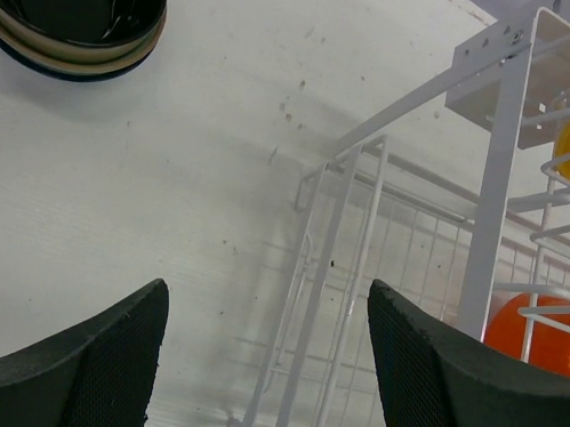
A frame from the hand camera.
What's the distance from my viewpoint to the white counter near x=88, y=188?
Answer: 34.6 cm
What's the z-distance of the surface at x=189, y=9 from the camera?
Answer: 39.7 cm
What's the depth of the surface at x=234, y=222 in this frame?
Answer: 38.9 cm
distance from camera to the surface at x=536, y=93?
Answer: 24.7 cm
